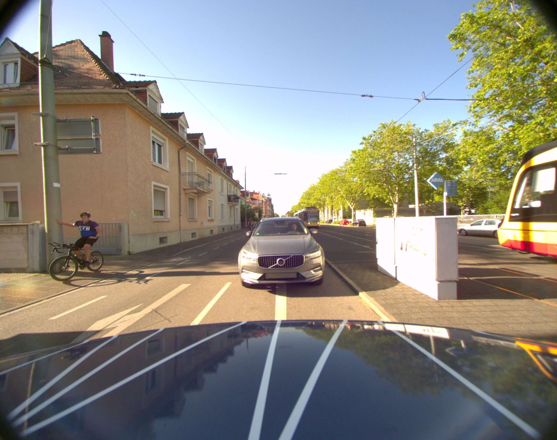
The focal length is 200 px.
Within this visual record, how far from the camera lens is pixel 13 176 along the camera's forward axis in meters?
9.20

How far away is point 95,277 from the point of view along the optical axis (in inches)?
248

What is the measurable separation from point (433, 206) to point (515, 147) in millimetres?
34264

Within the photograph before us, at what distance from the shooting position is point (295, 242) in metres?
4.97

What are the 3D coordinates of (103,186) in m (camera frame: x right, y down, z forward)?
(-8.30, -1.68, 9.20)

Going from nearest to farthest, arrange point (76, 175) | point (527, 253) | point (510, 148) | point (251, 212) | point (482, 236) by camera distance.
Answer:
point (527, 253) < point (76, 175) < point (510, 148) < point (482, 236) < point (251, 212)

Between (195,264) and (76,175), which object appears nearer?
(195,264)

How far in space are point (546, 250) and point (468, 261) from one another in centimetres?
164

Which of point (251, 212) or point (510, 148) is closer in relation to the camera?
point (510, 148)

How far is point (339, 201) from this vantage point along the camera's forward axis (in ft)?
186

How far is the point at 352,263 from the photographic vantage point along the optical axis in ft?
22.1

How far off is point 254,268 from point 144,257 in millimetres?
8084

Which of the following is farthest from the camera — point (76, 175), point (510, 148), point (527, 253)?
point (510, 148)

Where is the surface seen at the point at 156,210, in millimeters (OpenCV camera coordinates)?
(-7375, -680, 11755)

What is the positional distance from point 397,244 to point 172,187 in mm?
13508

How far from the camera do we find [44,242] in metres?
5.74

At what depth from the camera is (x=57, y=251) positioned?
17.7 ft

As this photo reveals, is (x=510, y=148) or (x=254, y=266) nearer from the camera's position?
(x=254, y=266)

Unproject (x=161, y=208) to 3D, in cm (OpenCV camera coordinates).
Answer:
(-739, -85, 1223)

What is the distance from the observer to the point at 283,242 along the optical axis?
4905 millimetres

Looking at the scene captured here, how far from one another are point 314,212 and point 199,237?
18.7m

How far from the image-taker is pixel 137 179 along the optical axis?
998cm

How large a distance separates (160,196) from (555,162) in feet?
52.6
